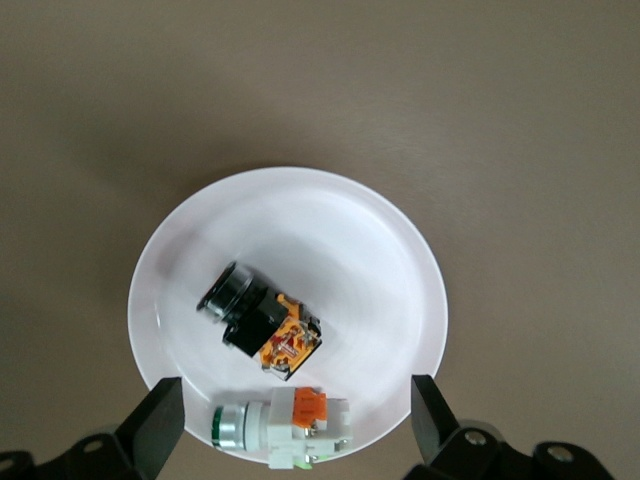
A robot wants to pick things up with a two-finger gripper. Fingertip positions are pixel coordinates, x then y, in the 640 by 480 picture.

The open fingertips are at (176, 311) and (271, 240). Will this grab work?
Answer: Yes

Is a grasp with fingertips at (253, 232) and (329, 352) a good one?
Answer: No

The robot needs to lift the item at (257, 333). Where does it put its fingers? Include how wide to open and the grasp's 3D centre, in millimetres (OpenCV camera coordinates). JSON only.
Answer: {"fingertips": [[232, 350], [292, 276]], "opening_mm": 60, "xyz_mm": [-36, 43, 231]}

